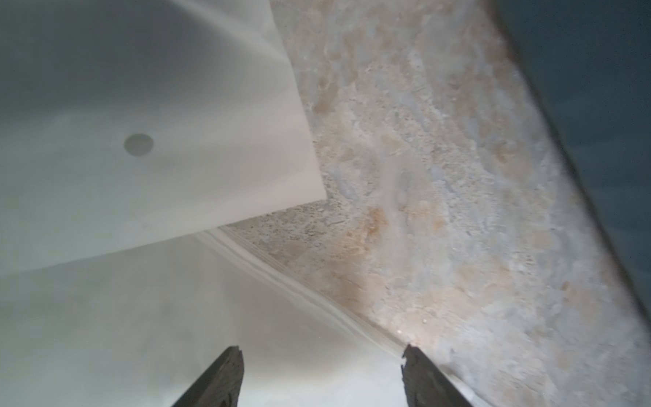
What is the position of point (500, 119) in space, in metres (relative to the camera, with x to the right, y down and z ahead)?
(0.091, -0.041, 0.131)

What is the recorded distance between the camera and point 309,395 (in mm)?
110

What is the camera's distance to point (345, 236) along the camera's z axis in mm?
116

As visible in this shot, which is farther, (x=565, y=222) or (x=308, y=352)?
(x=565, y=222)

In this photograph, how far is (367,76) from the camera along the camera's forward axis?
4.75 inches

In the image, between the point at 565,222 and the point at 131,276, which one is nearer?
the point at 131,276

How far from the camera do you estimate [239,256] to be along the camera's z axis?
0.108 metres

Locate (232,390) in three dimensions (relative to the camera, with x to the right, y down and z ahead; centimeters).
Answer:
(-3.3, 6.1, 8.2)

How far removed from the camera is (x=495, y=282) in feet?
0.417

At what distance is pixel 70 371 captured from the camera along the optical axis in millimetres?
95

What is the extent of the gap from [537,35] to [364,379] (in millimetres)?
166

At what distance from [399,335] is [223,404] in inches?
3.20

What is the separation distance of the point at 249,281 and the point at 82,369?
74 mm

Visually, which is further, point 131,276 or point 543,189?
point 543,189

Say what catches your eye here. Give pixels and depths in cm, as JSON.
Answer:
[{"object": "frosted bag", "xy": [135, 329], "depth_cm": 10.0}]

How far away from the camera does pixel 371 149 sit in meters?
0.120

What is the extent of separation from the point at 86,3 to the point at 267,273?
12.8 cm

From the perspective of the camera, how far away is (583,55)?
10.2 cm
